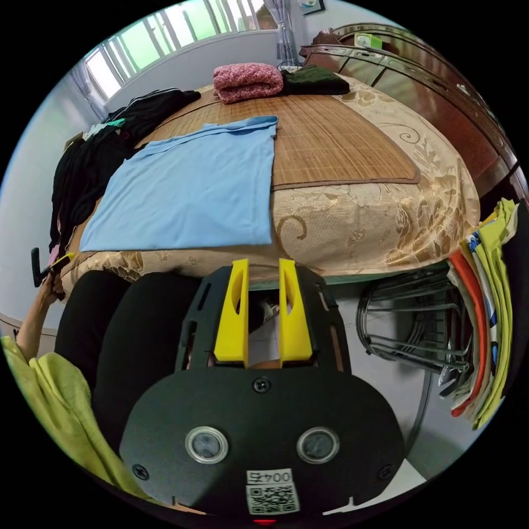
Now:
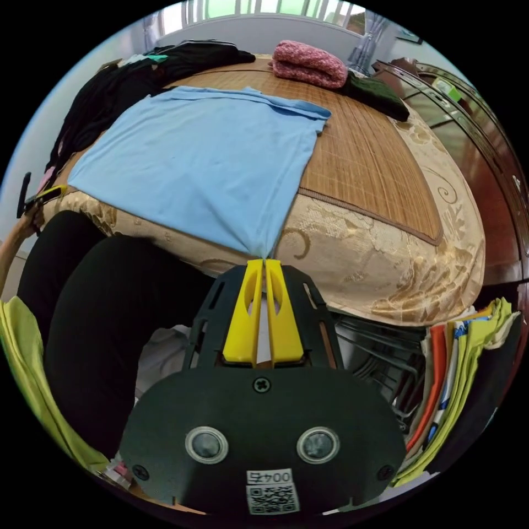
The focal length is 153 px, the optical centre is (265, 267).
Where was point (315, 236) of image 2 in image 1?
[306, 215]
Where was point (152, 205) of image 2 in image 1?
[170, 238]
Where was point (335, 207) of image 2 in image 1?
[313, 188]
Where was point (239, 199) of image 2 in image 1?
[237, 209]
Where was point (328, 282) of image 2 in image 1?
[336, 251]
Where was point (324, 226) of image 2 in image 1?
[310, 205]
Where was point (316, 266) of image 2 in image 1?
[318, 240]
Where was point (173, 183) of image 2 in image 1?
[182, 216]
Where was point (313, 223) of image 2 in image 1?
[301, 206]
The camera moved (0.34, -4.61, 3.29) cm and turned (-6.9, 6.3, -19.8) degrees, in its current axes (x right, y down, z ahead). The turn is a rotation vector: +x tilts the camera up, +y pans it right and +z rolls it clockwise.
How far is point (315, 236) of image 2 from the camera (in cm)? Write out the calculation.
Same point in image 1: (306, 215)
Lens distortion: small
Without the rotation = (306, 215) rotated by (6.9, -6.3, 19.8) degrees = (308, 210)
Disparity in y = 210 - 236 = -26 px
Pixels from centre = 210 - 267 = -57 px
Depth = (focal length × move down - pixels from centre × move ahead) / disparity = (153 × (-4.61) - (-57) × 3.29) / (-26) = (-705.33 - (-187.53)) / (-26) = -517.8 / (-26) = 19.9 cm
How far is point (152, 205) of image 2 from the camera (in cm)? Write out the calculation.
Same point in image 1: (170, 238)
Lens distortion: too large to triangulate
Depth by eye ≈ 17.9 cm
